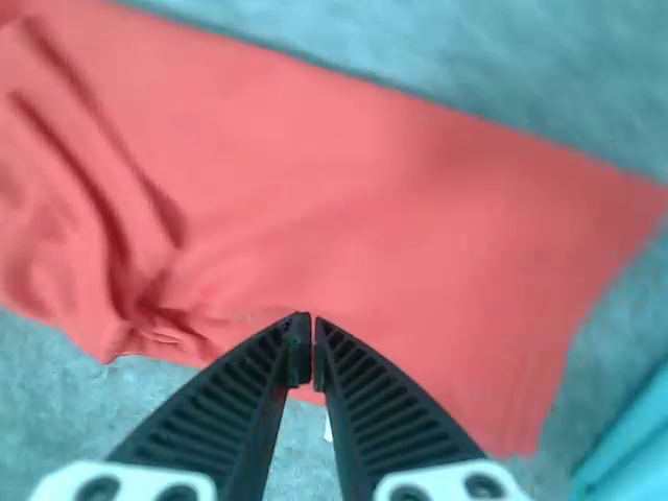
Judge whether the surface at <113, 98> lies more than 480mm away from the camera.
No

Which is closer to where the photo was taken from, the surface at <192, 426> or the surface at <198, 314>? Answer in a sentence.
Of the surface at <192, 426> and the surface at <198, 314>, the camera is closer to the surface at <192, 426>.

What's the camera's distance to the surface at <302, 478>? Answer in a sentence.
Seen from the camera, the surface at <302, 478> lies at a depth of 246mm.

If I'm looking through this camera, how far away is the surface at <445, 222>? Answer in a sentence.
The depth of the surface at <445, 222> is 204mm.

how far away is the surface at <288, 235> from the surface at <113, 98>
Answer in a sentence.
As the crow flies, the surface at <113, 98> to the surface at <288, 235> is 89mm.

